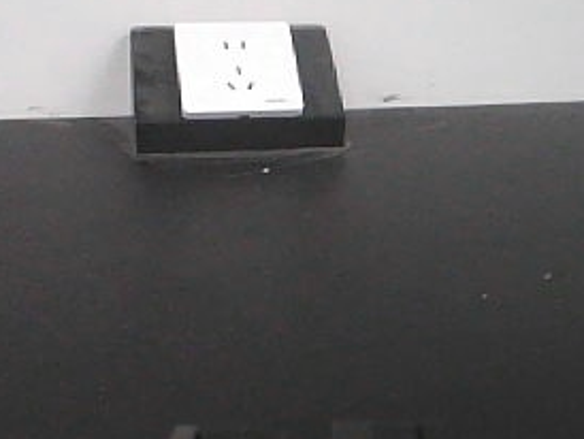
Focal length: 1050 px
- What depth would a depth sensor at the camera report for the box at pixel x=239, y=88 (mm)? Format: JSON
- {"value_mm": 752}
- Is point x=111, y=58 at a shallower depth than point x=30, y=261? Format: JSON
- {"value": false}
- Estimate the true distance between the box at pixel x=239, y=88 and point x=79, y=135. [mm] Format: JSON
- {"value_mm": 125}
